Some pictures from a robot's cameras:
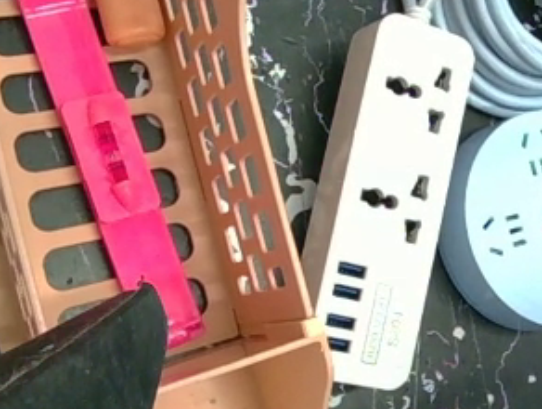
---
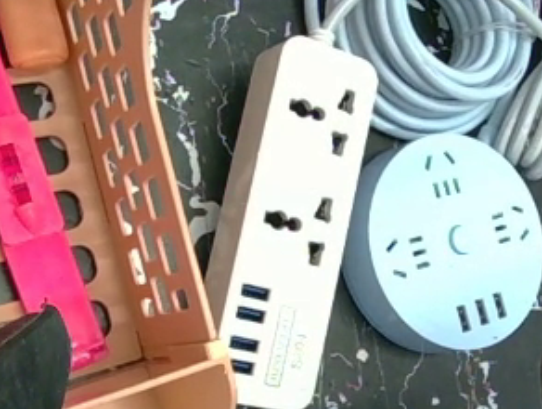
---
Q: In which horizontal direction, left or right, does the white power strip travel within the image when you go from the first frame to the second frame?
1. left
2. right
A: 1
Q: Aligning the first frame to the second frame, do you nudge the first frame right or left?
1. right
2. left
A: 2
